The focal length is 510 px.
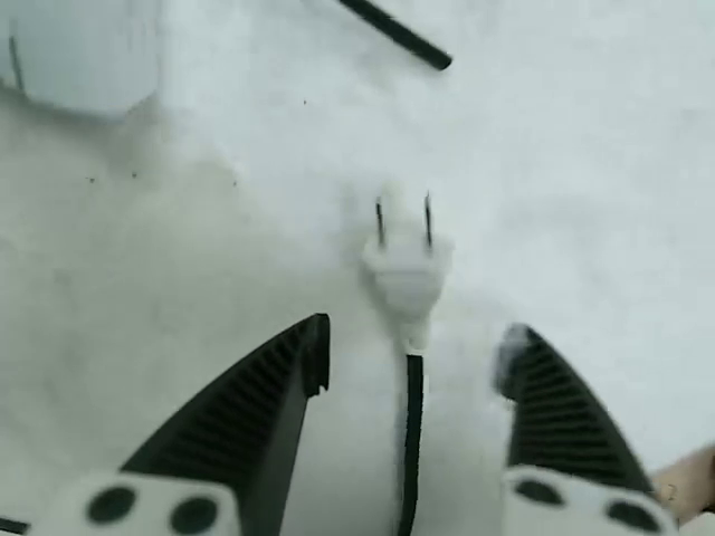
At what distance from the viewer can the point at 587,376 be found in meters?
0.17

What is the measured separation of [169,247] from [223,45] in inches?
2.52

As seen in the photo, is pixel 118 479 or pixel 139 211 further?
pixel 139 211

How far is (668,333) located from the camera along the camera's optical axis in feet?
0.51

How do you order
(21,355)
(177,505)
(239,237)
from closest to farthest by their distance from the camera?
(177,505) → (239,237) → (21,355)

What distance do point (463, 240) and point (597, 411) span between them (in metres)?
0.07

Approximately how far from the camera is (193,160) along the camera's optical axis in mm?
148

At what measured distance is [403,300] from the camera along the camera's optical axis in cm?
16.0

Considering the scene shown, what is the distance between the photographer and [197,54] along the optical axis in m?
0.13

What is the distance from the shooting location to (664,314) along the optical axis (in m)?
0.15

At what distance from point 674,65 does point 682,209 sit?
3.8 cm

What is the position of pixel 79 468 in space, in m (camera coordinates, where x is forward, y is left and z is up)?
(0.213, 0.113, -0.087)

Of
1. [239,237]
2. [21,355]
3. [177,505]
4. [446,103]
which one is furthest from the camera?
[21,355]

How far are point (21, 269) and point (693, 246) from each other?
20.8cm

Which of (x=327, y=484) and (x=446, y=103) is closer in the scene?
(x=446, y=103)

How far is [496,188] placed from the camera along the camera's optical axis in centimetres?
14.1

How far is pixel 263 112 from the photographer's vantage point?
0.14 meters

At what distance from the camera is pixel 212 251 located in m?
0.16

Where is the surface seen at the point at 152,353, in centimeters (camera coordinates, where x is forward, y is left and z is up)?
(18.1, 7.1, -3.3)

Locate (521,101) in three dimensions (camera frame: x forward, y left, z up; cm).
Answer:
(13.0, -4.3, 4.1)

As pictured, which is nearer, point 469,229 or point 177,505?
point 177,505

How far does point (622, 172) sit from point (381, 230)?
6.6cm

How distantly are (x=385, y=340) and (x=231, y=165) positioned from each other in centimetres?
7.4
